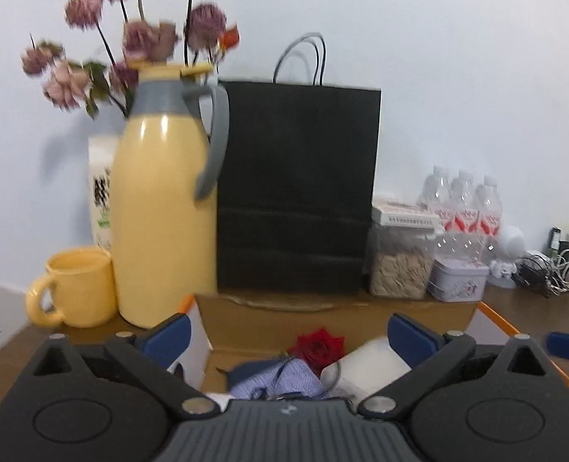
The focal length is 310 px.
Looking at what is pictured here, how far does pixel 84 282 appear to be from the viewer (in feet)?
1.02

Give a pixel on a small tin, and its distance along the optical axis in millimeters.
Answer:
(458, 279), 463 millimeters

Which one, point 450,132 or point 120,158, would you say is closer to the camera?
point 120,158

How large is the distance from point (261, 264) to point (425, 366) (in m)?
0.41

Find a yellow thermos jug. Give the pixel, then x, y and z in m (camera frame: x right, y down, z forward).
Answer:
[163,219], at (-0.130, -0.013, 0.318)

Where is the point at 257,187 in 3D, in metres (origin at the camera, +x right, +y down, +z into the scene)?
(-0.040, -0.066, 0.461)

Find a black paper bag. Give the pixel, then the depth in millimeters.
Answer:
[298, 186], 458 millimeters

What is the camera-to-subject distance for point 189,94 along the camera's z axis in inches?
12.21

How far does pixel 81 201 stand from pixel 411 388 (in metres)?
0.70

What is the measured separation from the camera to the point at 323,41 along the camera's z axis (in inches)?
19.62

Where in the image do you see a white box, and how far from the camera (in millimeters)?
[375, 362], 244 millimeters

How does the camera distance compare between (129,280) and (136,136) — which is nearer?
(136,136)

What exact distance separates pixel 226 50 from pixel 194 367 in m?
0.34

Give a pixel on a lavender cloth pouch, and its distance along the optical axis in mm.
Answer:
(279, 379), 223 mm

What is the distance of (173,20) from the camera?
0.48 meters

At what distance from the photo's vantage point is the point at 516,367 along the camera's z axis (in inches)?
2.83

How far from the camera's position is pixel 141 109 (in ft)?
1.02

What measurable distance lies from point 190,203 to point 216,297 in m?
0.11

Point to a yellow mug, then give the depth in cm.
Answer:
(78, 290), 30.7 cm

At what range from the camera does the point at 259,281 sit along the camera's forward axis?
48.3cm

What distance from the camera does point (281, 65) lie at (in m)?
0.51

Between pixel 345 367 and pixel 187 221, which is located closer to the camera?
pixel 345 367

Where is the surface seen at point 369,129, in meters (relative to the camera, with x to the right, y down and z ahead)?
(0.125, -0.149, 0.427)
